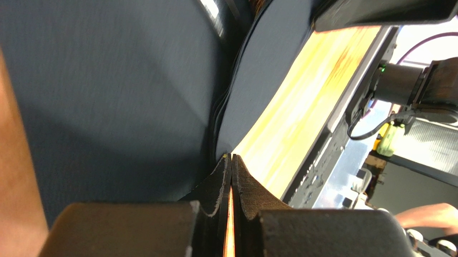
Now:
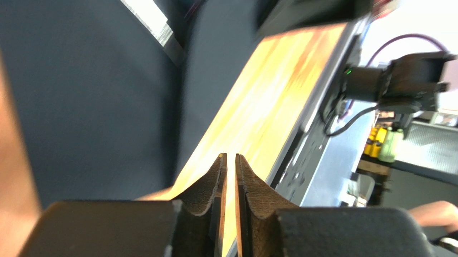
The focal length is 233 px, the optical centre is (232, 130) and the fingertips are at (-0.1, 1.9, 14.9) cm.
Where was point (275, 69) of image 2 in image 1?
[318, 66]
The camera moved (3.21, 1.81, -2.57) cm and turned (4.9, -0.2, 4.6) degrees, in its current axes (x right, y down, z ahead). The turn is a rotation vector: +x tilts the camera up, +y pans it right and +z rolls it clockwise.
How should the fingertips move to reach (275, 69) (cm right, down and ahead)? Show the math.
In image 1: (318, 66)
Lens distortion: small
Without the rotation = (318, 66) rotated by (-4.9, 0.2, -4.6) degrees = (313, 80)
Disparity in x = 313 - 275 = 38 px
Pixels from centre = 313 - 232 = 81 px
Depth = (focal length * move right - pixels from centre * move ahead) / disparity = (233 * 3.21 - 81 * (-2.57)) / 38 = (747.93 - (-208.17)) / 38 = 956.1 / 38 = 25.2 cm
Right of the camera = (x - centre x) * depth / focal length = (275 - 232) * 25.2 / 233 = 4.7 cm
Down from the camera = (y - centre y) * depth / focal length = (69 - 130) * 25.2 / 233 = -6.6 cm
Offset = (right, down, depth) - fingertips = (4.7, -6.6, 25.2) - (-0.1, 1.9, 14.9) = (4.8, -8.5, 10.3) cm
Between the fingers? no
